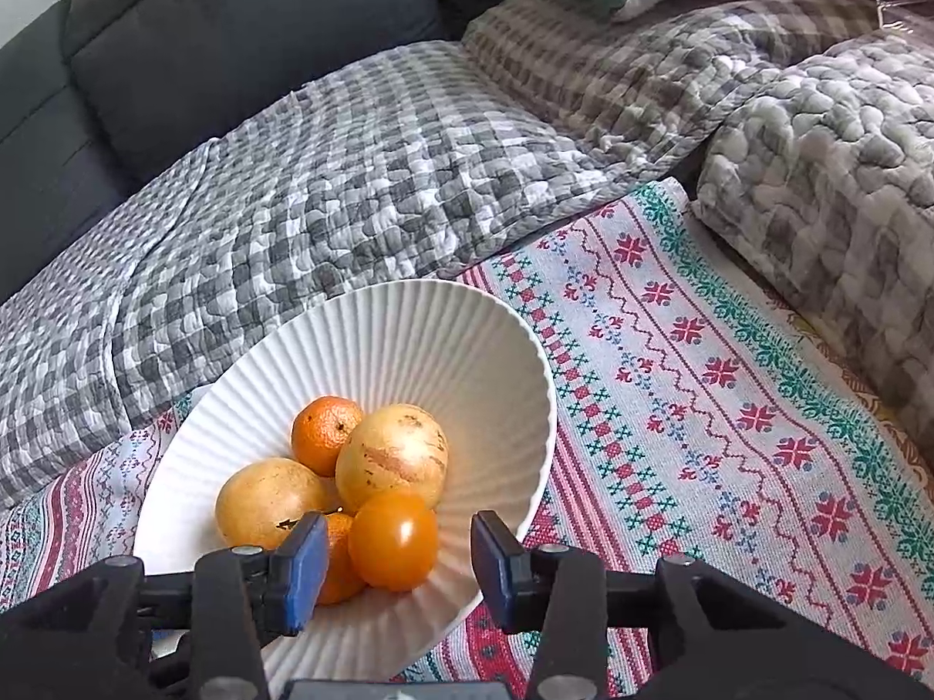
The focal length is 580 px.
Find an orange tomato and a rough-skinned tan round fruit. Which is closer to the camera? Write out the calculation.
Orange tomato: pixel (394, 536), depth ≈ 18.4 cm
Rough-skinned tan round fruit: pixel (399, 446), depth ≈ 21.1 cm
Comparison: 18.4 < 21.1
Answer: orange tomato
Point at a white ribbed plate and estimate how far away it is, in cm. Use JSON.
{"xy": [446, 349], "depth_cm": 25.8}
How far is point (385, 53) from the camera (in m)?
0.641
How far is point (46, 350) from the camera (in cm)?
44.3
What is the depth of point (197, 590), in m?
0.081
